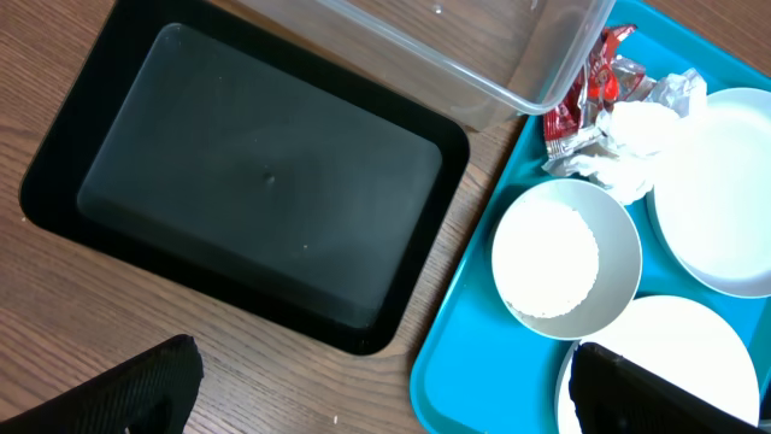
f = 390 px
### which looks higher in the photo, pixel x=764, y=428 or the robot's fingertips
the robot's fingertips

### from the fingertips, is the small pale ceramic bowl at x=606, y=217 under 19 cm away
no

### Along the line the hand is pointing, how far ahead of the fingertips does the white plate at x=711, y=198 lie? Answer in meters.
0.260 m

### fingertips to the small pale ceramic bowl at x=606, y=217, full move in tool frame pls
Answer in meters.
right 0.176 m, down 0.065 m and forward 0.211 m

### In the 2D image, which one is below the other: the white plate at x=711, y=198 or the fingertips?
the fingertips

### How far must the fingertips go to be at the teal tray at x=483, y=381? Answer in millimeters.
267 mm

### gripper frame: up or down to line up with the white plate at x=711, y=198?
down

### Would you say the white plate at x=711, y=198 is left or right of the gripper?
right

